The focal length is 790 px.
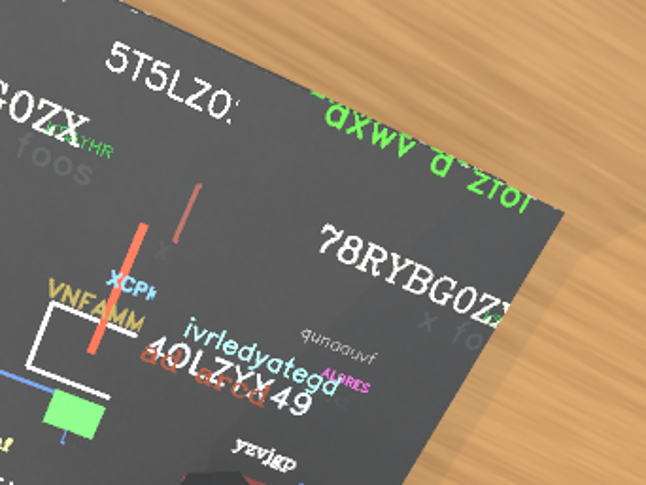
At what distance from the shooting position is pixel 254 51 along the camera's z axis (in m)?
0.105

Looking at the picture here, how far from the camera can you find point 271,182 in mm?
88

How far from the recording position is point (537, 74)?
111 mm

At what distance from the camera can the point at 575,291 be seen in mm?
120

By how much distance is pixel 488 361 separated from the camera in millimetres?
121

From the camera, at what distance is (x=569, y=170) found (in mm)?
115
